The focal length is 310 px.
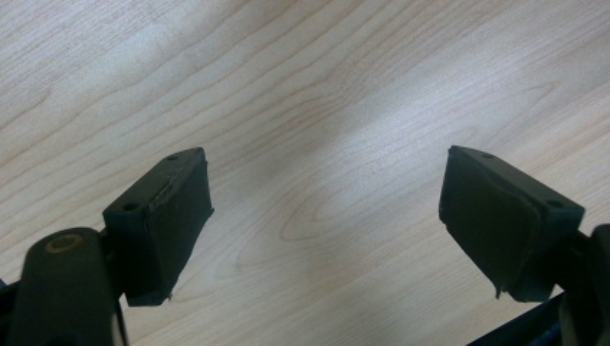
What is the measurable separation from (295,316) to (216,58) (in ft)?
0.506

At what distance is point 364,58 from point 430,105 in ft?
0.147

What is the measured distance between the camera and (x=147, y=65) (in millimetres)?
157

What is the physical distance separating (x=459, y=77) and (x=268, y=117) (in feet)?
0.346

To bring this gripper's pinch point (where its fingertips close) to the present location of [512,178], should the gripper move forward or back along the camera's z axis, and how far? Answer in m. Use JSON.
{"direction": "back", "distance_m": 0.027}

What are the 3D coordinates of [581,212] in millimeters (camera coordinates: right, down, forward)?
(60, 9, 68)

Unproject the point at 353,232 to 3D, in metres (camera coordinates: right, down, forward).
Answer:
(0.028, 0.035, 0.182)

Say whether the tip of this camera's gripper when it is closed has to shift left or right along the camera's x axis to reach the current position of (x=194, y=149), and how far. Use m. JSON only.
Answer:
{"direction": "left", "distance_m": 0.041}

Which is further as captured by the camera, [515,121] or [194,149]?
[515,121]

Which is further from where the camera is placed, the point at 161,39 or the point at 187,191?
the point at 161,39

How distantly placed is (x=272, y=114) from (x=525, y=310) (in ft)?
0.667

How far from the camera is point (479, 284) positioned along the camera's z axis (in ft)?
0.639

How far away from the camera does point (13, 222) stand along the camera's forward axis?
0.553 ft

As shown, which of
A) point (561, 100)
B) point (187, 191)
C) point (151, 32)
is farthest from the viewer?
point (561, 100)

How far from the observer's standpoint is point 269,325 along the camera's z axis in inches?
7.51

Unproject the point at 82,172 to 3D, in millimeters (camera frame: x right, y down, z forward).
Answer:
(-119, -1, 165)

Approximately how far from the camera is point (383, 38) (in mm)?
162

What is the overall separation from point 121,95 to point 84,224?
7.4 cm

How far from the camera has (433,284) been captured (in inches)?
7.59

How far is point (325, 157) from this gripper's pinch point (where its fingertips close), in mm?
65

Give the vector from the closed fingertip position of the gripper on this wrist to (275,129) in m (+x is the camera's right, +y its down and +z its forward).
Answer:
(-0.021, -0.019, 0.060)

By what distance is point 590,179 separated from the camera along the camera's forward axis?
18.5 centimetres

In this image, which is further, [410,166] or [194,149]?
[410,166]

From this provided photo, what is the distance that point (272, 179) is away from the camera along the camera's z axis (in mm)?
173

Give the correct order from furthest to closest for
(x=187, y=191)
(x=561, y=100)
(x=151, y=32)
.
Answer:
1. (x=561, y=100)
2. (x=151, y=32)
3. (x=187, y=191)

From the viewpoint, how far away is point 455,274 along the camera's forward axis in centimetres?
19.2

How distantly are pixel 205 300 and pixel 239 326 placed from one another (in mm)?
27
